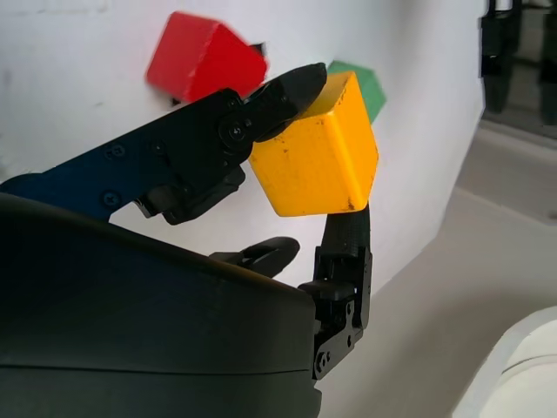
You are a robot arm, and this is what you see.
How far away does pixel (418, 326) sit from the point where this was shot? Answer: 0.876 meters
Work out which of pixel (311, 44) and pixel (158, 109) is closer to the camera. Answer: Pixel (158, 109)
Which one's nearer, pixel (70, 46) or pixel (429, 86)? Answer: Pixel (70, 46)
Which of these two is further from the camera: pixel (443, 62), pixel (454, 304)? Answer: Pixel (454, 304)
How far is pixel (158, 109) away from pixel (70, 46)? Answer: 0.060 meters
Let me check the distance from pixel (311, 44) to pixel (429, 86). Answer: 0.270 meters
